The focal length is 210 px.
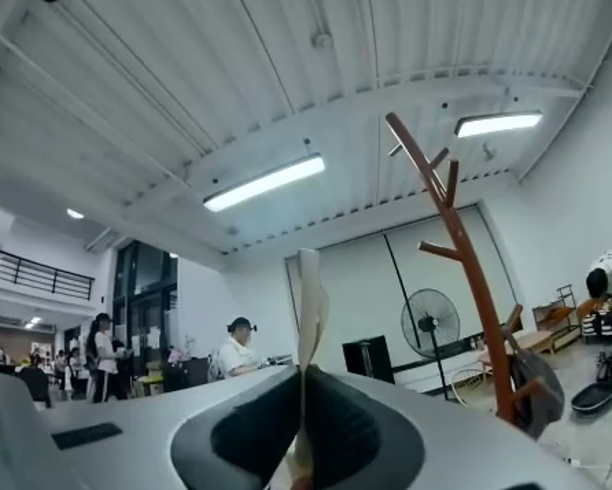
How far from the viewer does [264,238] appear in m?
4.313

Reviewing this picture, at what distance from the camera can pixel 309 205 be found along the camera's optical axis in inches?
141.70

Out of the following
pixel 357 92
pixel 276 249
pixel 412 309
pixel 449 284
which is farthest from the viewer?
pixel 276 249

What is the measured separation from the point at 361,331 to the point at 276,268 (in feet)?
6.754

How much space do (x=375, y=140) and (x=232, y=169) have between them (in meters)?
1.849

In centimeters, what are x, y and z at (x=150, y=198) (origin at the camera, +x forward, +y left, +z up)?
(227.2, 198.9, 63.1)

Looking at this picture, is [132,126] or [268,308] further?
[268,308]

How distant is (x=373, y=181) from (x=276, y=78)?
2260 mm

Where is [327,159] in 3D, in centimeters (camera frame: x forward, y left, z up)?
(270.4, -28.7, 114.6)

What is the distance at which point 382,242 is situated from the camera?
3.997 meters

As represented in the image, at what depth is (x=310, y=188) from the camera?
3.192 m

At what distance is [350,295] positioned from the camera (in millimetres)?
3787

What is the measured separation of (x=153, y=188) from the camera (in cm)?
230.9

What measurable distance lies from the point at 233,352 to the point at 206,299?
7.746 feet

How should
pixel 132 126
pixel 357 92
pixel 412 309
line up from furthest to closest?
pixel 412 309, pixel 357 92, pixel 132 126

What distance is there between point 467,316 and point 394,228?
2173 mm

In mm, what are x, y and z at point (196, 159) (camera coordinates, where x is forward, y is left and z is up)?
(2189, 1264, 1014)

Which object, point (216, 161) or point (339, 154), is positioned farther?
point (339, 154)

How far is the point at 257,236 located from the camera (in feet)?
13.838

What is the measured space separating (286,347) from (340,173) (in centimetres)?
317.1

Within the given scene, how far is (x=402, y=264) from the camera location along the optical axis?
3.761 meters

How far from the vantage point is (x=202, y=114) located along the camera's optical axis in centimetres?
172.4

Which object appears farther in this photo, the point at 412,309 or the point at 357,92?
the point at 412,309
